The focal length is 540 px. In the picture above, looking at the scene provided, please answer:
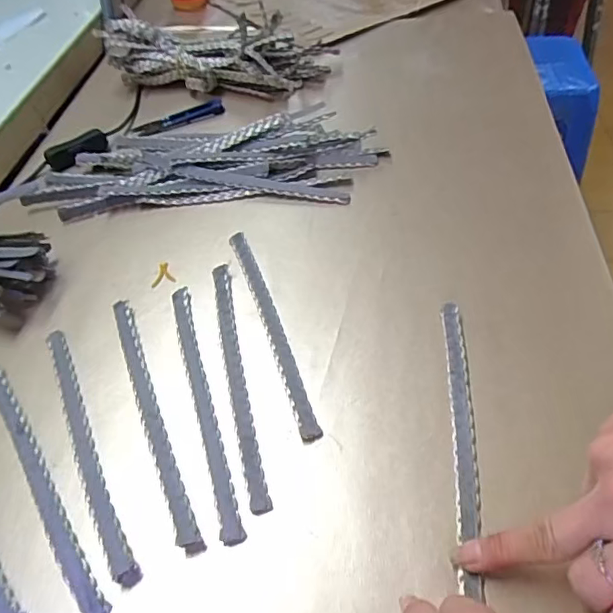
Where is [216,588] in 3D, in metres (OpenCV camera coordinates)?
(-0.046, 0.146, 0.277)

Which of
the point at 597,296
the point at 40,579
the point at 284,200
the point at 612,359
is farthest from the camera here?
the point at 284,200

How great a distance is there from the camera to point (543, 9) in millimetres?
1439

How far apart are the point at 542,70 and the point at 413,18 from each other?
58.2 cm

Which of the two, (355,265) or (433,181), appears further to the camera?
(433,181)

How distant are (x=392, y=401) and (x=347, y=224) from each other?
16.9 cm

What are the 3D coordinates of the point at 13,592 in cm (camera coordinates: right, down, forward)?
(-15.4, 15.0, 28.2)

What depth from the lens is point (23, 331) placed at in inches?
15.75

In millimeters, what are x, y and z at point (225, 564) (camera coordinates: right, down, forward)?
(-43, 137, 284)

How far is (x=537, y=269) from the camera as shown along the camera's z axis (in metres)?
0.402

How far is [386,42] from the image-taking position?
651 mm

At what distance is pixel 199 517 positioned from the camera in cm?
30.1

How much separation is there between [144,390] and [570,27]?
2.126 m

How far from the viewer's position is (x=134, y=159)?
508mm

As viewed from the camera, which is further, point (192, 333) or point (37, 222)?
point (37, 222)

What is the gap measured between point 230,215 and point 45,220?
0.167 m

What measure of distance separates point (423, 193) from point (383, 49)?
0.261 metres

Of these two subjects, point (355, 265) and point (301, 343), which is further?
point (355, 265)

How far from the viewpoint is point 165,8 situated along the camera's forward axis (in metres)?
0.803

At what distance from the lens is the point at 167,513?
0.303 metres

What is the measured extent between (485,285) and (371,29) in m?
0.434

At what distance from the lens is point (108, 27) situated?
591 millimetres

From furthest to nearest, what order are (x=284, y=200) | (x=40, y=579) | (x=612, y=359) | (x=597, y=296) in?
1. (x=284, y=200)
2. (x=597, y=296)
3. (x=612, y=359)
4. (x=40, y=579)
